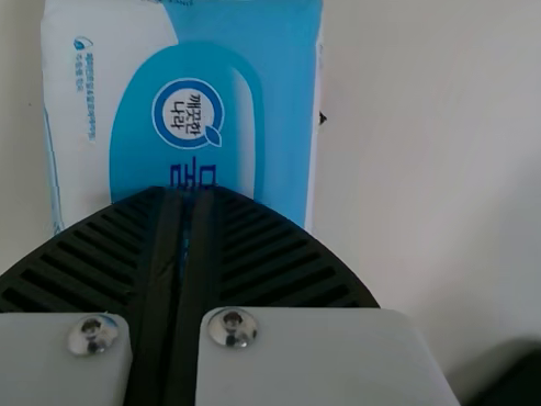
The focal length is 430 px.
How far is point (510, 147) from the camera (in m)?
0.173
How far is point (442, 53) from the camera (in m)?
0.165
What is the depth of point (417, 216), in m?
0.178
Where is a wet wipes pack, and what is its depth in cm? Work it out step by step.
Pixel: (180, 56)
Edges: (44, 85), (318, 85)
Size in the image = 318 − 44 = 274 px
True size ≈ 7.6 cm
Depth = focal length × true size ÷ size in the image = 430 × 7.6 ÷ 274 = 11.9 cm
